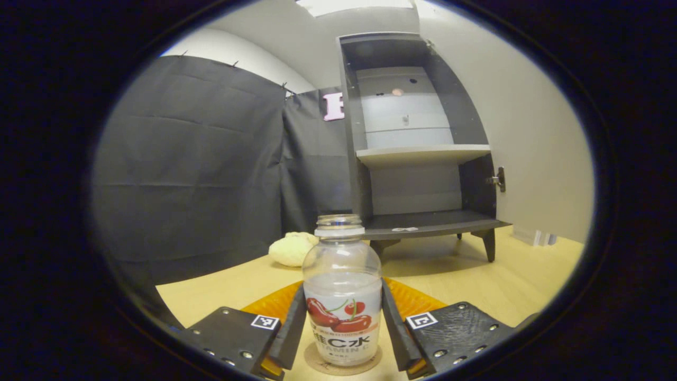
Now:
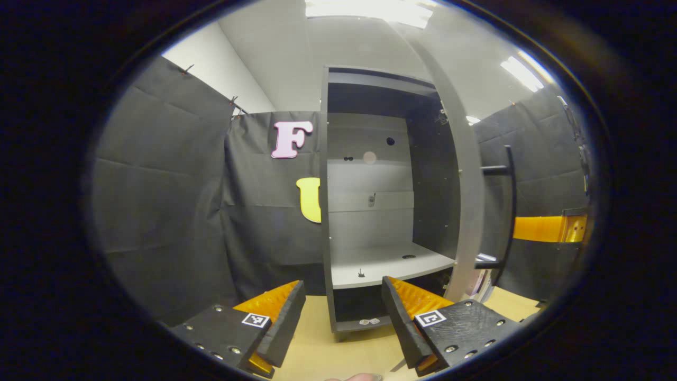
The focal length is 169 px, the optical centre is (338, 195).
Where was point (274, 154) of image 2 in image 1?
[326, 118]
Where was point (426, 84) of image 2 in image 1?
[415, 35]
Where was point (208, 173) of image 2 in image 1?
[269, 135]
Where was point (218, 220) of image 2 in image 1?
[276, 171]
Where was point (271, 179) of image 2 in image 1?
[324, 135]
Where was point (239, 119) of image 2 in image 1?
[292, 98]
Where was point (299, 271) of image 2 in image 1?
hidden
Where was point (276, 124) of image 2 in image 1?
[324, 96]
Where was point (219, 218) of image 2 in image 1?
[277, 169]
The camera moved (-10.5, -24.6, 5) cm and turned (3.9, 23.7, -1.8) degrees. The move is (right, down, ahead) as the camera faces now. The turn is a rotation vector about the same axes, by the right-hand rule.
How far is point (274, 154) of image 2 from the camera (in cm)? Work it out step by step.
Same point in image 1: (326, 118)
Lens distortion: too large to triangulate
Depth: about 82.1 cm
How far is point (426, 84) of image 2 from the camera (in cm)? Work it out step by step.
Same point in image 1: (415, 35)
Lens distortion: too large to triangulate
Depth: about 35.4 cm
